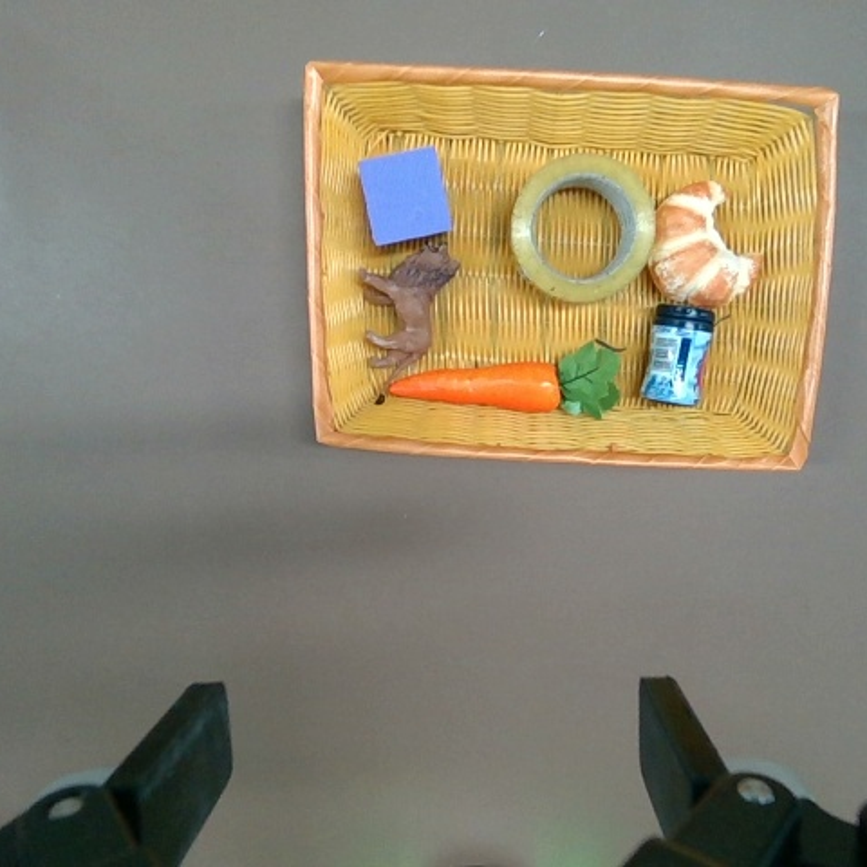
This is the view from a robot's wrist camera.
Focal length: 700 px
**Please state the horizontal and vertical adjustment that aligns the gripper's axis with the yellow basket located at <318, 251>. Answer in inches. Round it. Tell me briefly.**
Shift 4 in left and 6 in up.

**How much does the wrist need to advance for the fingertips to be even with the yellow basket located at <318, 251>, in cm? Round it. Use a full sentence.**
For the fingertips to be even with the yellow basket located at <318, 251>, the arm must advance 38 cm.

